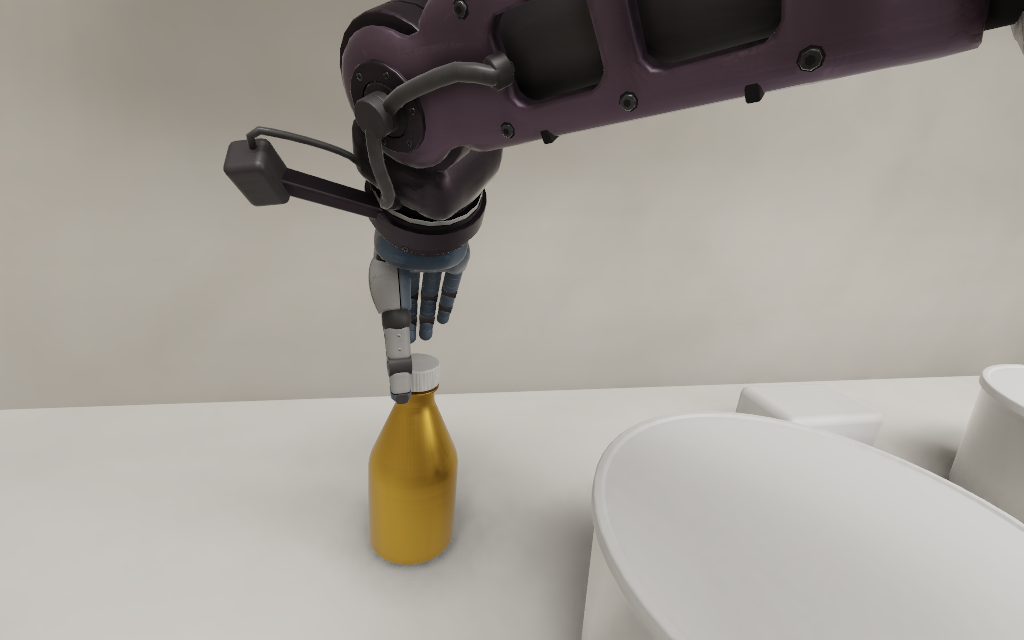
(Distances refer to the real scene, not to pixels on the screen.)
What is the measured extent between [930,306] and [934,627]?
1172mm

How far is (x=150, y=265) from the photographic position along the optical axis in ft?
2.27

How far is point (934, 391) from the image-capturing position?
80.9 centimetres

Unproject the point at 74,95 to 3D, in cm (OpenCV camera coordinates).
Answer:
(-55.0, -28.2, 60.9)

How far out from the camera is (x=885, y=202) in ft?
3.17

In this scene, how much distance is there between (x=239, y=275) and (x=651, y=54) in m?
0.74

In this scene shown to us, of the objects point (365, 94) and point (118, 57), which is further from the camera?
point (118, 57)

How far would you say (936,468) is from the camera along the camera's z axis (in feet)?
1.91

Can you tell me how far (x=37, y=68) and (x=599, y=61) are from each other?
784mm

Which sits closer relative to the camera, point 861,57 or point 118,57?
point 861,57

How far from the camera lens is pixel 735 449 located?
343 millimetres

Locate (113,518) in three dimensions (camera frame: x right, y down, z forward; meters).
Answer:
(-0.327, 0.163, 0.397)

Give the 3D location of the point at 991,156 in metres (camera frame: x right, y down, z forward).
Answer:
(0.983, -0.335, 0.992)

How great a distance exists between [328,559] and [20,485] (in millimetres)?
292

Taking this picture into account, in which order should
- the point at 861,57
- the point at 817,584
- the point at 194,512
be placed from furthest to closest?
the point at 194,512 → the point at 817,584 → the point at 861,57

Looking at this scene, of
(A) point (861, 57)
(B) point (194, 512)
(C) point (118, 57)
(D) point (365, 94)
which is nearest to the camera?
(A) point (861, 57)

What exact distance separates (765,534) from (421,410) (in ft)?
0.76

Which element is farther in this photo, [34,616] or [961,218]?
[961,218]

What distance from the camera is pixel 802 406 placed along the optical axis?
573 millimetres

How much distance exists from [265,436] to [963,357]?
4.981 ft

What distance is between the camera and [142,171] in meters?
0.65

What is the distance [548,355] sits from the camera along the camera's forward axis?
2.953 feet

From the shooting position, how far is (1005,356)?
121.8cm
